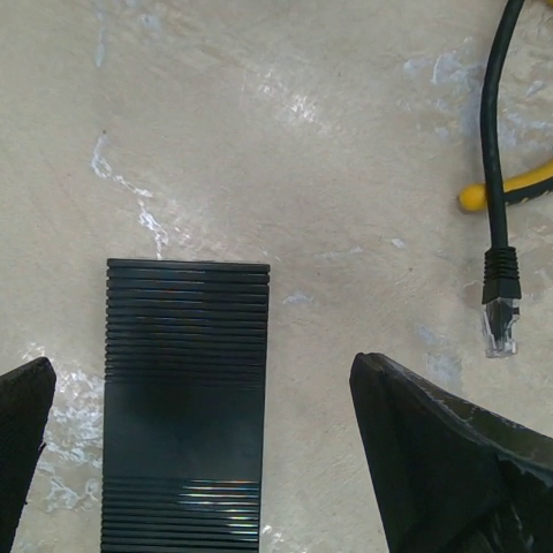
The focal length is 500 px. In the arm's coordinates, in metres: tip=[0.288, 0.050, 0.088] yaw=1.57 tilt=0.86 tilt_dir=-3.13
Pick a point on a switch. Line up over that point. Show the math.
Switch: pixel (187, 334)
Going straight down, the gripper lands at: (216, 343)
Error right in the picture: about -0.011 m
Error up in the picture: about 0.003 m
Picture right, in the arm's axes = (cos(yaw), sin(yaw)) = (cos(1.57), sin(1.57)) = (0.001, 1.000)
Picture up, in the arm's axes = (-sin(yaw), cos(yaw)) = (-1.000, 0.001)
Move = error right * picture right + error up * picture up = -0.011 * (0.001, 1.000) + 0.003 * (-1.000, 0.001) = (-0.003, -0.011) m
Target = tip + move = (0.288, 0.050) + (-0.003, -0.011) = (0.285, 0.039) m
Distance to move = sqrt((-0.003)^2 + (-0.011)^2) = 0.011 m
Lined up already (within 0.02 m)? 0.011 < 0.02, so yes
